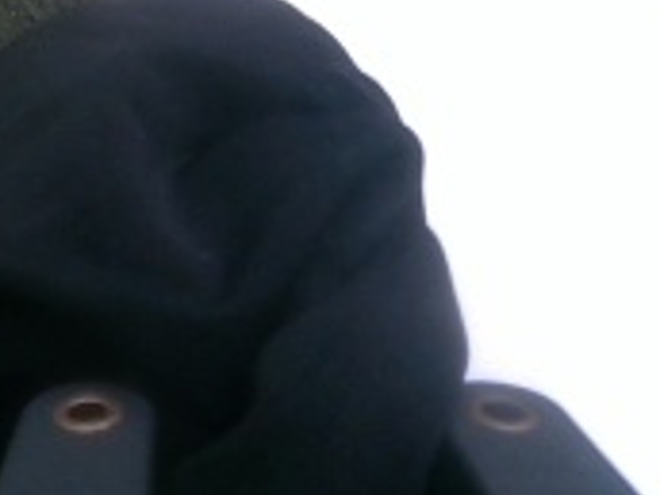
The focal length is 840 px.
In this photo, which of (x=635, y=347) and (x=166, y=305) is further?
(x=635, y=347)

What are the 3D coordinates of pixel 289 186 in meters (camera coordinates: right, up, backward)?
(-0.005, 0.007, -0.090)

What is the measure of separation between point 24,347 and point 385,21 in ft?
1.343

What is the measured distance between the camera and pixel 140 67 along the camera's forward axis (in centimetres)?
9.3

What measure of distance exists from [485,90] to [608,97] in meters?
0.070

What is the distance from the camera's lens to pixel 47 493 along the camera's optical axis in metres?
0.062

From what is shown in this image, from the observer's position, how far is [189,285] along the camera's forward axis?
0.084 meters

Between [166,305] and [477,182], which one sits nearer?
[166,305]

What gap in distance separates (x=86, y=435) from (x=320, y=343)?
0.023 m

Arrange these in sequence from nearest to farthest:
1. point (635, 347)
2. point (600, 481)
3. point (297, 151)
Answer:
point (600, 481)
point (297, 151)
point (635, 347)

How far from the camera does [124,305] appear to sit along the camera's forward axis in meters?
0.082

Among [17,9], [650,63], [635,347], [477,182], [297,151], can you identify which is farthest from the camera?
[650,63]

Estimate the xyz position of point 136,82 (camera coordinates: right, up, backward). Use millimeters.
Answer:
(-22, 19, -93)

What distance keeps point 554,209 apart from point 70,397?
14.44 inches

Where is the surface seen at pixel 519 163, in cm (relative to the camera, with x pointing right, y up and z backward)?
(8.9, 4.1, -43.0)

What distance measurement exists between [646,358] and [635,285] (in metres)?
0.037

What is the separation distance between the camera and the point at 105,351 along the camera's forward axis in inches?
3.25

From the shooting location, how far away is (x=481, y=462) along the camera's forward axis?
7.3cm

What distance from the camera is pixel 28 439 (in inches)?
2.68

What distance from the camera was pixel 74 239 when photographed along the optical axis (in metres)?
0.086

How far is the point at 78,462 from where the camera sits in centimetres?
6.6

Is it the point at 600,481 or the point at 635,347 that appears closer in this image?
the point at 600,481

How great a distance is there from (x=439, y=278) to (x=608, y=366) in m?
0.305
